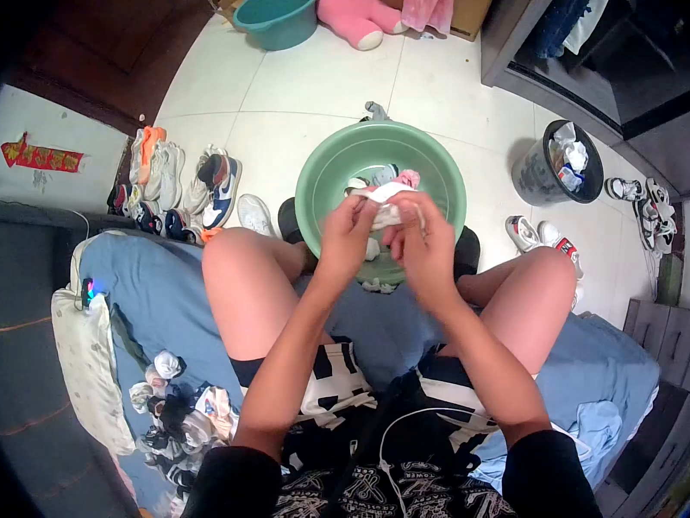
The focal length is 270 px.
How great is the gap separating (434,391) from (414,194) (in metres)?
0.314

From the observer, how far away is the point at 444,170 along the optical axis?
691 mm

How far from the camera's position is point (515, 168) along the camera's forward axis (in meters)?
0.795

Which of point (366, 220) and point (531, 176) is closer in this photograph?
point (366, 220)

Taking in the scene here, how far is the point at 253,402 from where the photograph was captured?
1.008 ft

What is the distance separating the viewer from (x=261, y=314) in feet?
1.118

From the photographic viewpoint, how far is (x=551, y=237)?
76.7 cm

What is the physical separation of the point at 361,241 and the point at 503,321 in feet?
0.787

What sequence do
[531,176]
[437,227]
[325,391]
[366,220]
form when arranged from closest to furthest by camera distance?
1. [437,227]
2. [366,220]
3. [325,391]
4. [531,176]

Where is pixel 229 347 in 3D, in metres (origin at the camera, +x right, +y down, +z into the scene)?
(-0.180, 0.134, 0.366)

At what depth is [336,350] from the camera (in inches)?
16.75

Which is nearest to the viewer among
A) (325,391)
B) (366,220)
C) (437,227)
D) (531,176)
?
(437,227)

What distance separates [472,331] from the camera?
0.280m

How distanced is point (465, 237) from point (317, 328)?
2.038 feet

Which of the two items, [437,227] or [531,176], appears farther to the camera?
[531,176]

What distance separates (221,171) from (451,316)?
853 mm

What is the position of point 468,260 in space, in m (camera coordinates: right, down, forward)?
(0.383, 0.001, 0.764)

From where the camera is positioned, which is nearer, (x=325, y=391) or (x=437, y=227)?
(x=437, y=227)

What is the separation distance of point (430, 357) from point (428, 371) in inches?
1.20

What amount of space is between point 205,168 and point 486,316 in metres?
0.945

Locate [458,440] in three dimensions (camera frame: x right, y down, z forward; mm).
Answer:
(191, 315, 349)

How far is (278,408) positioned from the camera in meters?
0.301

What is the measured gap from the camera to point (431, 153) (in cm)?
67.5
